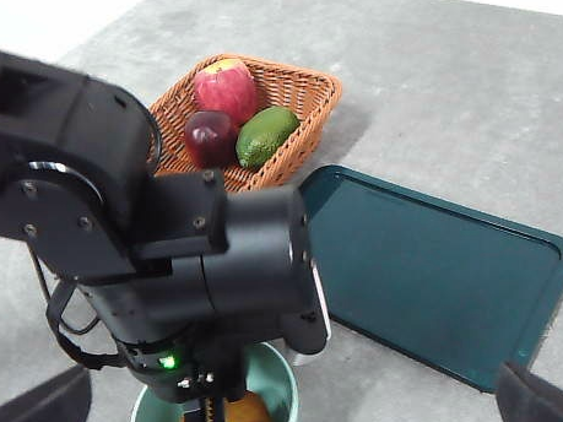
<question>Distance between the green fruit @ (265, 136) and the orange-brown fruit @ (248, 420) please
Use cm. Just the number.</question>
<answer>29.1</answer>
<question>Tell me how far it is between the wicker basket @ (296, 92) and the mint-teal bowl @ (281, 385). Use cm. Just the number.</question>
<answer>35.0</answer>
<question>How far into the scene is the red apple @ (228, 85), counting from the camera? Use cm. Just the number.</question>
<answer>60.4</answer>
